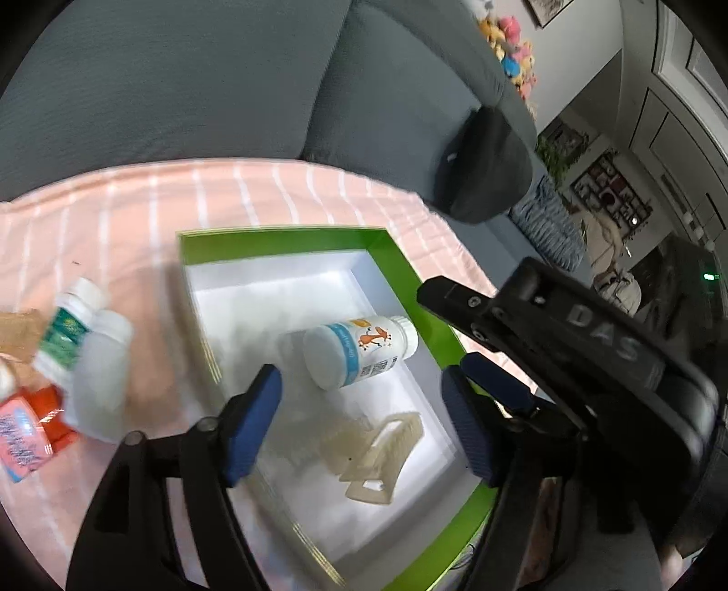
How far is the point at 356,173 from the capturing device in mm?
453

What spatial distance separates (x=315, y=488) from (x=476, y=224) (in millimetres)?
759

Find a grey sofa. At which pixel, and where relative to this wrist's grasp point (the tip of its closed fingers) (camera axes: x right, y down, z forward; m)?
(227, 77), offset (-0.144, -0.268, 0.068)

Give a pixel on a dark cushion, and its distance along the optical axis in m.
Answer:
(487, 168), 0.515 m

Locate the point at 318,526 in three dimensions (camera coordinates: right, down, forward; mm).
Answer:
(-32, 160, 145)

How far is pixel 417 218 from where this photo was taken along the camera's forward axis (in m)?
0.461

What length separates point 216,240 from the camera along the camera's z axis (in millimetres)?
163

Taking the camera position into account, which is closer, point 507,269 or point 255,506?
point 255,506

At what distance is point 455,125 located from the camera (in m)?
0.486

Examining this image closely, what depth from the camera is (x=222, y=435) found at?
0.228ft

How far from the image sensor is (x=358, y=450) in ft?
0.652

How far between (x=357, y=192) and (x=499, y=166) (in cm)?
37.1

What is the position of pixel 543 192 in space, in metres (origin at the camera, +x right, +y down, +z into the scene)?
(0.859, -0.507, 1.065)

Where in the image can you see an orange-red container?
(29,432)

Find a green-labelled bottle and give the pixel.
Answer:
(68,332)

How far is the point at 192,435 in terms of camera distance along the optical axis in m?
0.066

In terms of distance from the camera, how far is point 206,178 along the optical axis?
0.851ft

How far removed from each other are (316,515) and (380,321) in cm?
16.2

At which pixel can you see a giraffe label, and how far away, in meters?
(359, 352), 0.195 meters

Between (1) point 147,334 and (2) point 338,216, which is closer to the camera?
(1) point 147,334

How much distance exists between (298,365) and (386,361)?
0.070 metres

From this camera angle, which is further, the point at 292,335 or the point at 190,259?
the point at 292,335

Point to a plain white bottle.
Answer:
[102, 377]
